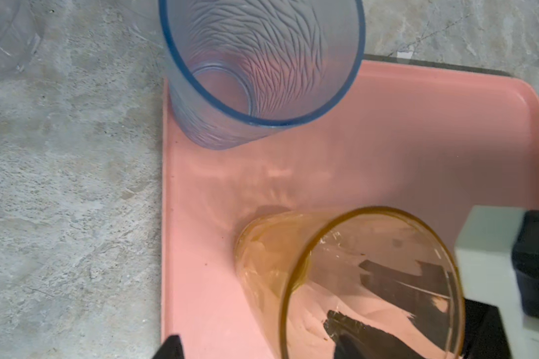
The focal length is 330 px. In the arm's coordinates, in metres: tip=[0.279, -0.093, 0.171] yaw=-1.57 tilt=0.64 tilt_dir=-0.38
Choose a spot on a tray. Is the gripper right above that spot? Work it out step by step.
Tray: at (431, 141)
Spot straight below the gripper: (202, 255)
Gap right in the image ≈ 0.213 m
Gap up in the image ≈ 0.088 m
Image right, in the arm's axes = (cos(yaw), sin(yaw)) = (cos(-1.57), sin(-1.57)) = (0.001, -1.000)
Image up, in the arm's axes = (-sin(yaw), cos(yaw)) = (1.000, 0.001)
Move = gap right * image right + gap up * image up = 0.213 * (0.001, -1.000) + 0.088 * (1.000, 0.001) = (0.088, -0.213) m
New position = tip + move = (0.279, -0.093) + (0.088, -0.213) = (0.367, -0.306) m
Length of the move = sqrt(0.088^2 + (-0.213)^2) = 0.230 m
Lined up (within 0.02 m)? 0.230 >= 0.02, so no
